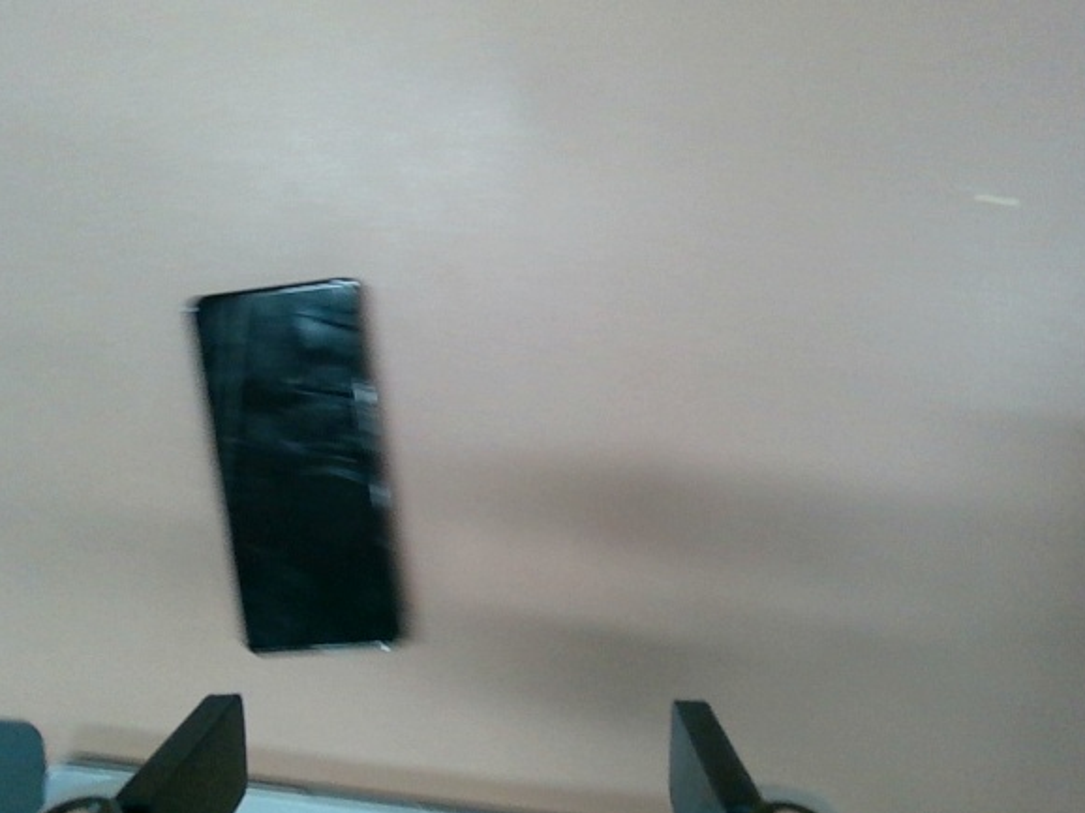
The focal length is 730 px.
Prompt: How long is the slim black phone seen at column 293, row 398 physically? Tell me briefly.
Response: close to 157 mm

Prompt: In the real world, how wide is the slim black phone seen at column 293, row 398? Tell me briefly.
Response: Around 72 mm across.

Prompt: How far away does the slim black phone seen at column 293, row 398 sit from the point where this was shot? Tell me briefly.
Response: 305 mm from the camera.

